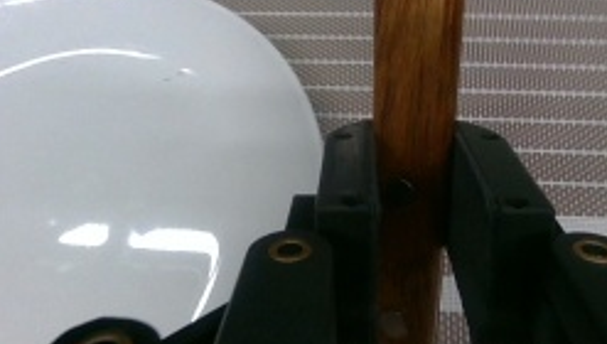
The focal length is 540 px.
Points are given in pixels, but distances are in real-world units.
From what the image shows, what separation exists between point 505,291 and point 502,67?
151 mm

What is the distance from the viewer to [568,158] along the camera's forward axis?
0.602ft

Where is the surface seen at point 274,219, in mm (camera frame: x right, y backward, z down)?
(-9, -180, 16)

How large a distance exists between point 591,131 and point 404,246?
13.0cm

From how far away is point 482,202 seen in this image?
0.249 feet

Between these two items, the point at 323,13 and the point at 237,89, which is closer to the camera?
the point at 237,89

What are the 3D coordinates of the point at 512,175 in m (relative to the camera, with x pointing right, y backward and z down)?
(0.032, -0.079, 0.001)

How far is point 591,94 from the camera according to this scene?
0.634ft

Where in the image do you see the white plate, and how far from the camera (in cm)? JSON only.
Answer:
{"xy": [57, 219], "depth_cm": 19.6}

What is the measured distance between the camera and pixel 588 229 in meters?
0.17

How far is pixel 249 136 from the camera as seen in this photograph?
196mm

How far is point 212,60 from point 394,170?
0.14m

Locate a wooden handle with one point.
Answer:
[419,33]

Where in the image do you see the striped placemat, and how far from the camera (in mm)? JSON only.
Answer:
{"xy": [576, 33], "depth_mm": 206}

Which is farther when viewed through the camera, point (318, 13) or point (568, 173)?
point (318, 13)

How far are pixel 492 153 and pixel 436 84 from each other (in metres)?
0.01

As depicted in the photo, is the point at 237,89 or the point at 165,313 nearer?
the point at 165,313

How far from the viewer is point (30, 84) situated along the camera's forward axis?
0.22 meters

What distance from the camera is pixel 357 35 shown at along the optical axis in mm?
220

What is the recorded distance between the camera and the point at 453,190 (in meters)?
0.09
